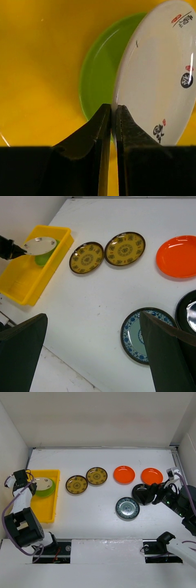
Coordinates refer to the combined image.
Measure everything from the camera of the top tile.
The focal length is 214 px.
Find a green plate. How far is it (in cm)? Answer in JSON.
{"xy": [101, 75], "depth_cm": 21.9}
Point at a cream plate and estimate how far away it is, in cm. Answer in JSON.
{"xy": [162, 75], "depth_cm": 20.6}
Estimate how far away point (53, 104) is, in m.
0.217
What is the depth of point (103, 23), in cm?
21.2
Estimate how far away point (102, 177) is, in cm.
8.9
